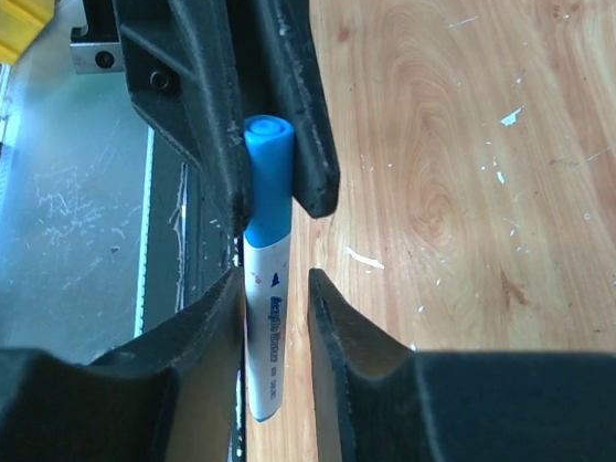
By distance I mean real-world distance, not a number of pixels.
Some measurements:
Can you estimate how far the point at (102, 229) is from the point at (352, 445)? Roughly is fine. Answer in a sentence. The point at (102, 229) lies at a distance from the point at (352, 445) of about 50 centimetres.
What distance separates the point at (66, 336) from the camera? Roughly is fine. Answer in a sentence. The z-distance from the camera to the point at (66, 336) is 47 centimetres.
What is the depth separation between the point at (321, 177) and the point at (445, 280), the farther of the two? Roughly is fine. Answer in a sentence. The point at (445, 280) sits deeper in the scene than the point at (321, 177), by 19 centimetres.
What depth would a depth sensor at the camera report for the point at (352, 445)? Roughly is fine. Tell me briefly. The depth of the point at (352, 445) is 5 centimetres.
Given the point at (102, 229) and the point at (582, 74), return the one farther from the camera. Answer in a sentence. Comparing how far the point at (102, 229) and the point at (582, 74) are from the camera, the farther is the point at (102, 229).
